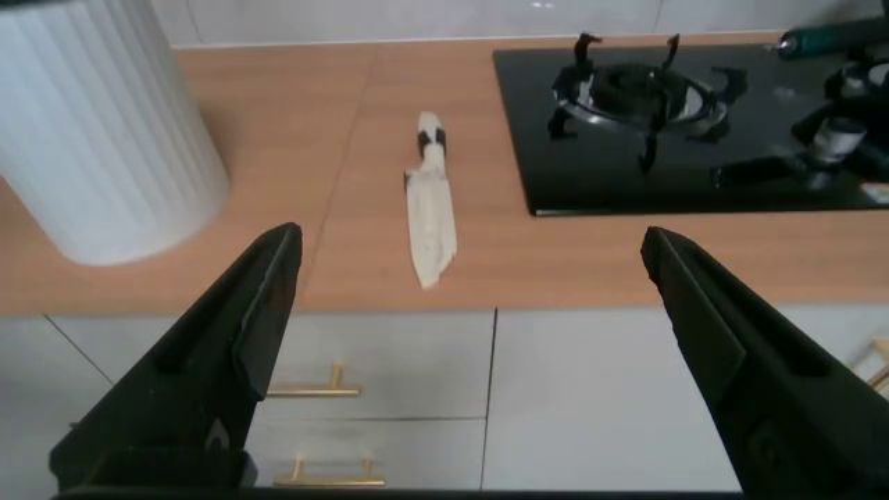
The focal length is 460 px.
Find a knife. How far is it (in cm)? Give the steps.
Position in the image: (432, 215)
Endpoints: (408, 202), (452, 197)
Span in the image = √((452 - 408)² + (202 - 197)²) = 44 px
Physical span ≈ 4.1 cm
Distance from the camera = focal length · physical span / span in the image = 460 · 4.1 / 44 = 42.9 cm
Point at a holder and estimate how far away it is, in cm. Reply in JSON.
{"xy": [96, 125], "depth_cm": 32.2}
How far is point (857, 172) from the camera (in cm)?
44.6
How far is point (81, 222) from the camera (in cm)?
36.4
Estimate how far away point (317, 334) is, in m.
0.426
